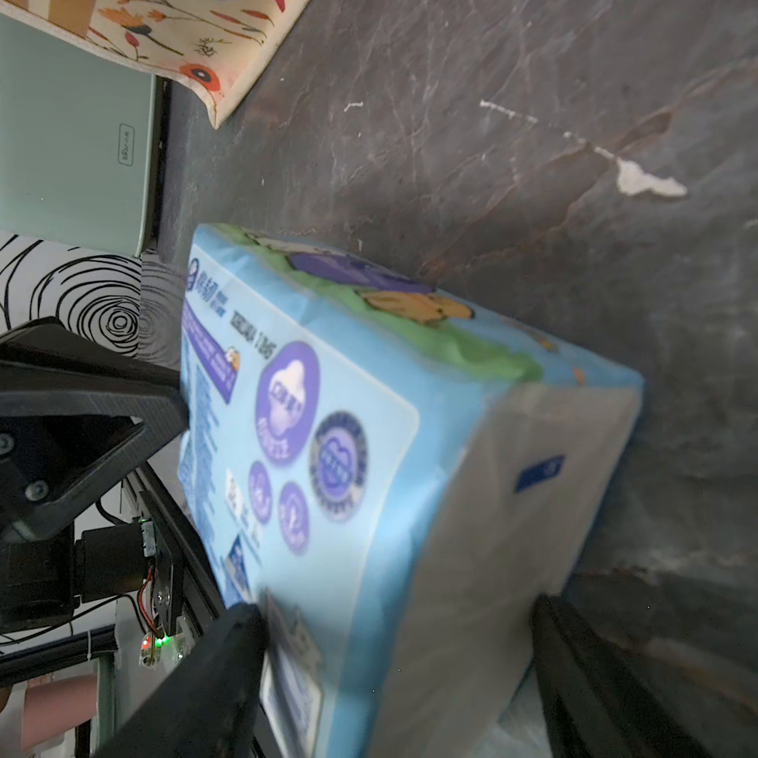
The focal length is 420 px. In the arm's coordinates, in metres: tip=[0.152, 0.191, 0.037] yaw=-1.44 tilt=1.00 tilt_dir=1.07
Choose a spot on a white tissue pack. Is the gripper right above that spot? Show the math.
White tissue pack: pixel (403, 443)
Spot straight below the gripper: (399, 619)
Error right in the image ≈ 0.025 m
Error up in the image ≈ 0.040 m
Image right, in the arm's axes = (cos(yaw), sin(yaw)) = (cos(-1.44), sin(-1.44)) = (0.130, -0.991)
Image up, in the arm's axes = (-sin(yaw), cos(yaw)) = (0.991, 0.130)
Move = error right × image right + error up × image up = 0.025 × (0.130, -0.991) + 0.040 × (0.991, 0.130) = (0.043, -0.020) m
New position = tip + move = (0.152, 0.191) + (0.043, -0.020) = (0.195, 0.171) m
Distance to move = √(0.043² + (-0.020)²) = 0.047 m
Lined up (within 0.02 m)? 0.047 ≥ 0.02, so no
